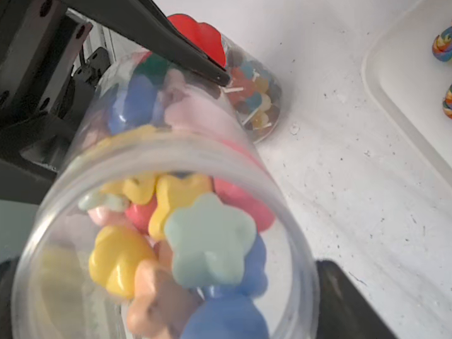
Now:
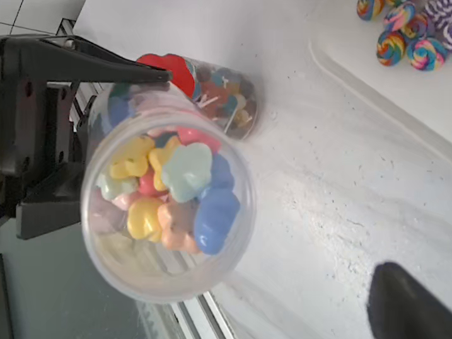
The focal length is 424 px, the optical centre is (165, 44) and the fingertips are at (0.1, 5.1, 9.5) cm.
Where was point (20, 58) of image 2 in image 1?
out of view
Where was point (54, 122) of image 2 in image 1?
[56, 59]
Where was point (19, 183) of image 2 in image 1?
out of view
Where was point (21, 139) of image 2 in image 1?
[9, 66]
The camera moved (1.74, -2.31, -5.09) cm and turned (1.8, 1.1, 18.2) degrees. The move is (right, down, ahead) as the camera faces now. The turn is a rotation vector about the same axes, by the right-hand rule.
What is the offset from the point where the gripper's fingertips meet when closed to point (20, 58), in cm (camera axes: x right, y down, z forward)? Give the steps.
In image 1: out of view, so can't triangulate
Estimated depth ≈ 22.3 cm
Right of the camera = (x - centre x) × depth / focal length = (20 - 165) × 22.3 / 424 = -7.6 cm
Down from the camera = (y - centre y) × depth / focal length = (58 - 44) × 22.3 / 424 = 0.7 cm
From the fingertips = (right, down, depth) - fingertips = (-7.6, 0.7, 22.3) - (0.1, 5.1, 9.5) = (-7.7, -4.4, 12.8) cm
Between the fingers? no
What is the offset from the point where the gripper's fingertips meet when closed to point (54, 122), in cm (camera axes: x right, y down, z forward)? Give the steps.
In image 1: (56, 59)
Lens distortion: small, but non-square pixels can throw off triangulation
Estimated depth ≈ 26.2 cm
Right of the camera ≈ -6.8 cm
Down from the camera ≈ 4.5 cm
From the fingertips = (right, down, depth) - fingertips = (-6.8, 4.5, 26.2) - (0.1, 5.1, 9.5) = (-6.9, -0.6, 16.7) cm
Between the fingers? no
